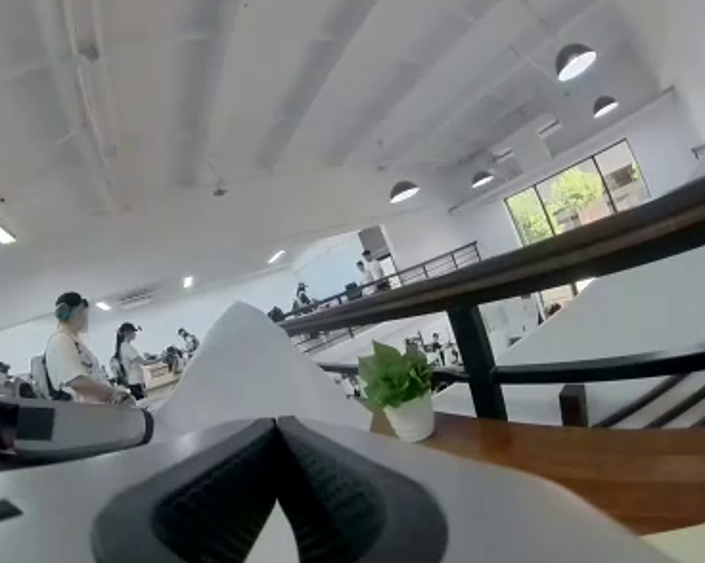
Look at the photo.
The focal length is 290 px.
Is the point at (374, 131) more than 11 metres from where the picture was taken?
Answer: no
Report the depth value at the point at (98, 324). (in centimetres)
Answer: around 380.3 centimetres
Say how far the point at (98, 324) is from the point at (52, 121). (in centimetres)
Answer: around 360.7 centimetres
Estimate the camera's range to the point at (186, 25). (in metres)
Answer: around 1.805 metres
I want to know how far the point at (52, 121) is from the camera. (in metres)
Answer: around 1.644 metres
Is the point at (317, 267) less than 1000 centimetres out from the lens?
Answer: yes
